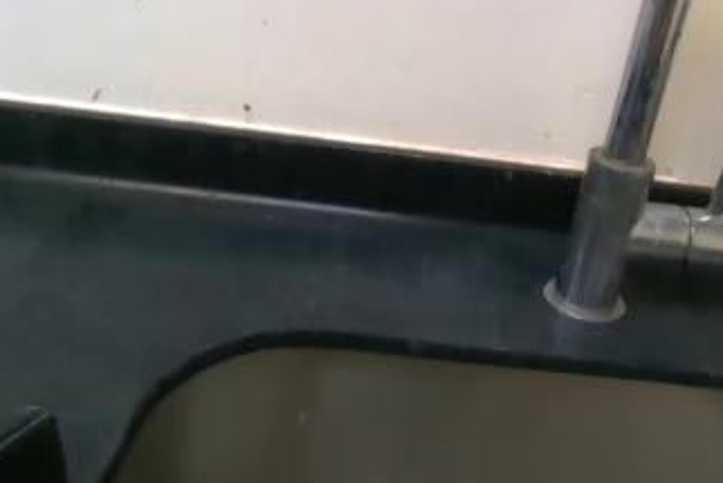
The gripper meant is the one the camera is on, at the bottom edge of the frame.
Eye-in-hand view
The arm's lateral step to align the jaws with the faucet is 10.6 cm to the right.
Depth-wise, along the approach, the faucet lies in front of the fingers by 27.9 cm.
